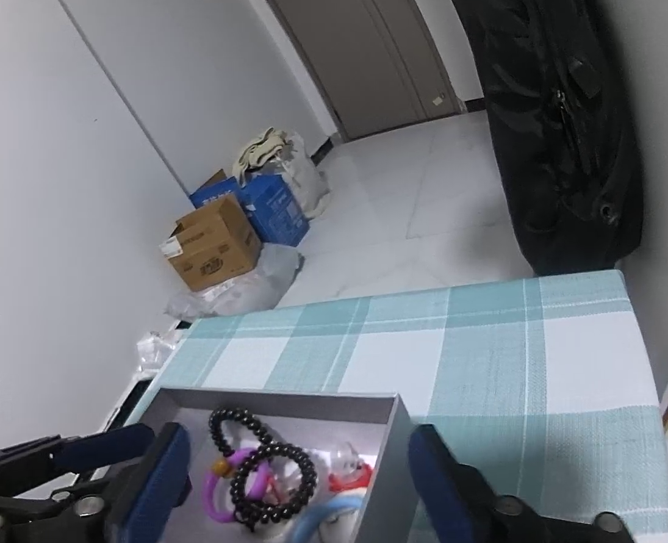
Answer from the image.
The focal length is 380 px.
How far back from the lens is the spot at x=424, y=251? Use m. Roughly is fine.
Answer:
1.12 metres
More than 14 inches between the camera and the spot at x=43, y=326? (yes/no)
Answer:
yes
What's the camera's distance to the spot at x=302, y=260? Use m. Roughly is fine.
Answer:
1.39 metres
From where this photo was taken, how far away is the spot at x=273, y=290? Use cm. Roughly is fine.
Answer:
119 centimetres
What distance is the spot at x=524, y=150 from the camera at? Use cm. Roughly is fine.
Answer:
34 centimetres
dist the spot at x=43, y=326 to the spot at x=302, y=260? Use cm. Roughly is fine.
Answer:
92 centimetres
